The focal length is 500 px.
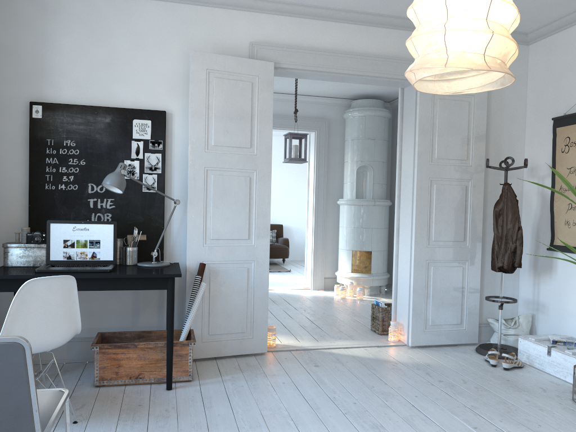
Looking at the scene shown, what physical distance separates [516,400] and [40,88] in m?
3.91

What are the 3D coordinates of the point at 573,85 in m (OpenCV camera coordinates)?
(2.34, -1.15, 4.09)

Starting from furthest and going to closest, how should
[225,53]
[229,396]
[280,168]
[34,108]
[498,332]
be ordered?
[280,168] > [498,332] > [225,53] > [34,108] > [229,396]

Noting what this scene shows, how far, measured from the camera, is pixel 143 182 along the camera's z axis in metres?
3.77

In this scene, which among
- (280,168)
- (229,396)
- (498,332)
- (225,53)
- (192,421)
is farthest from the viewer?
(280,168)

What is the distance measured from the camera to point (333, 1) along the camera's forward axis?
392cm

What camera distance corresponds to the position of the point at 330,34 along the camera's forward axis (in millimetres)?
4141

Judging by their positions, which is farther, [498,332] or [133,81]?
[498,332]

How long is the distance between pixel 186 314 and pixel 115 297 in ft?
2.10

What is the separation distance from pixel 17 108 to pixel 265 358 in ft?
8.61

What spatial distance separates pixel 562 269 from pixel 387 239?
9.95ft

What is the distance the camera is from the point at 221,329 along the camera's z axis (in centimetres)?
388

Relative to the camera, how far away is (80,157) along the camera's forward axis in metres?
3.66

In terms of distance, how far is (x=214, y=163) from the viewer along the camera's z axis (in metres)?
3.81

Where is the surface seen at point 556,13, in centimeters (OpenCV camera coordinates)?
(217, -171, 402)

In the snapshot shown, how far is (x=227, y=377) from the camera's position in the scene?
3.49m

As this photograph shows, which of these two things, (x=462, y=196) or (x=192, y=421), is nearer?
(x=192, y=421)

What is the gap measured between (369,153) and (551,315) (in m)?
3.36

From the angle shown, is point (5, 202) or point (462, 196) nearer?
point (5, 202)

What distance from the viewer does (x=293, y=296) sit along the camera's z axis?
6.74 m

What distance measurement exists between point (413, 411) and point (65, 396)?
199 centimetres

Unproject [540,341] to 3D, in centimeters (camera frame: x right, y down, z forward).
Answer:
(197, 91, 389)

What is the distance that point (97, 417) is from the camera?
2776mm
